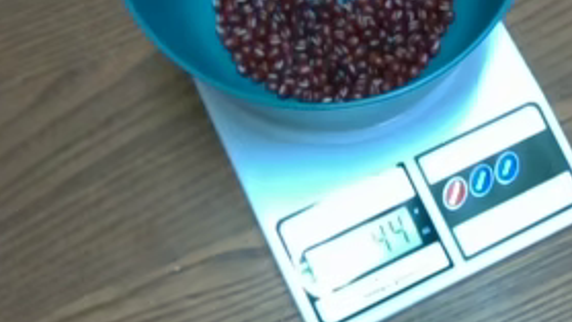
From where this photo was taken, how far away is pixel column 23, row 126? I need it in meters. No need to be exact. I'd estimate 0.37 meters.
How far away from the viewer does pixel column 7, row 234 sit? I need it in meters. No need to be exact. 0.36 meters.
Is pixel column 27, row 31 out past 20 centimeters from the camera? yes
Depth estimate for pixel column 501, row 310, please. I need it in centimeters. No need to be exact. Its depth is about 31 centimeters.
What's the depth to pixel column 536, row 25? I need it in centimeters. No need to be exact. The camera is 35 centimeters from pixel column 536, row 25.
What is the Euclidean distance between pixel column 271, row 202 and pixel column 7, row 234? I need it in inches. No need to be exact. ~5 inches
